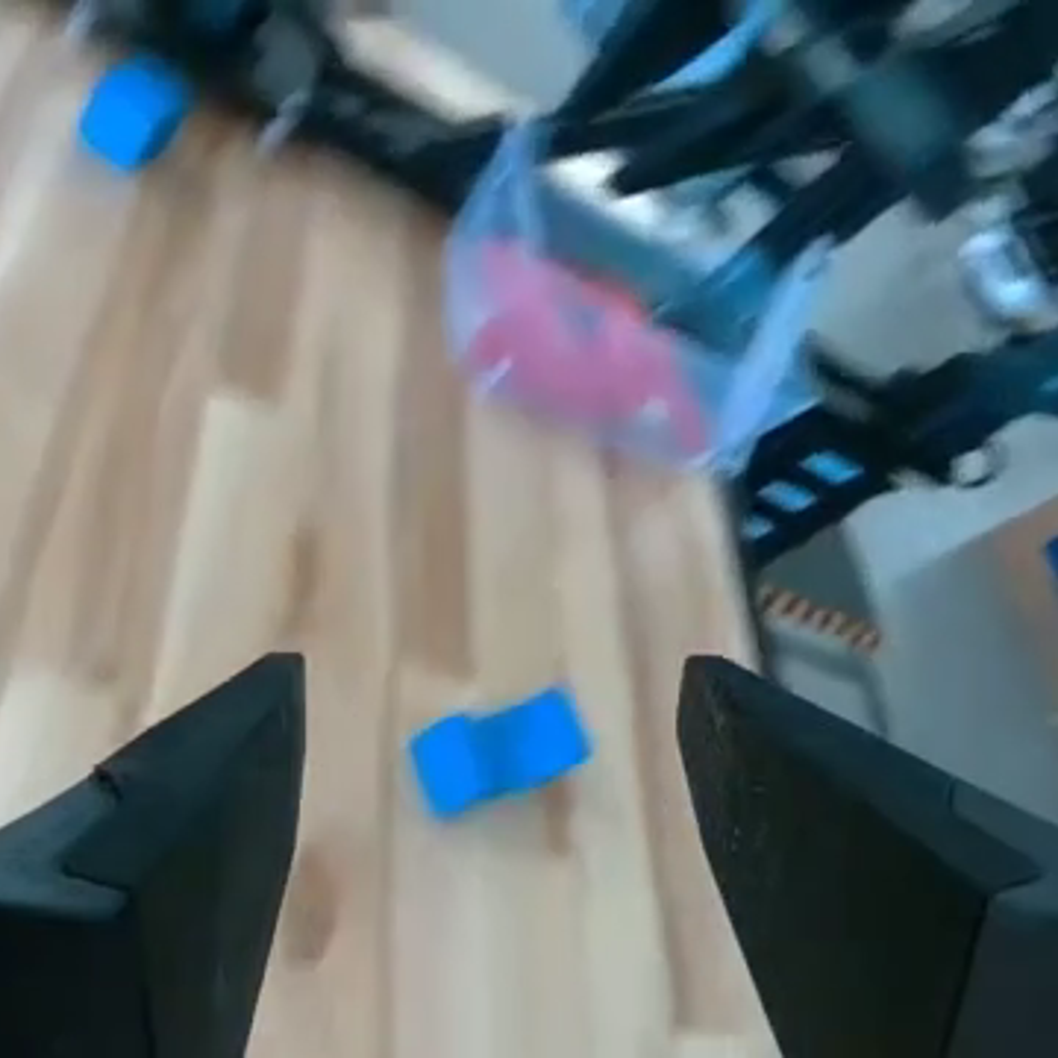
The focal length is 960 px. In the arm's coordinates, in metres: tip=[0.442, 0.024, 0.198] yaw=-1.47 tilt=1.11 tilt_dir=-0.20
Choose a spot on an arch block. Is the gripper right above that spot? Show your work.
Arch block: pixel (498, 747)
Spot straight below the gripper: (54, 1034)
Gap right in the picture ≈ 0.133 m
Gap up in the picture ≈ 0.108 m
Picture right, in the arm's axes = (cos(yaw), sin(yaw)) = (cos(-1.47), sin(-1.47)) = (0.101, -0.995)
Picture up, in the arm's axes = (-sin(yaw), cos(yaw)) = (0.995, 0.101)
Move = gap right × picture right + gap up × picture up = 0.133 × (0.101, -0.995) + 0.108 × (0.995, 0.101) = (0.121, -0.121) m
Goal = tip + move = (0.442, 0.024) + (0.121, -0.121) = (0.563, -0.097) m
Distance to move = √(0.121² + (-0.121)²) = 0.171 m
Lined up (within 0.02 m)? 0.171 ≥ 0.02, so no
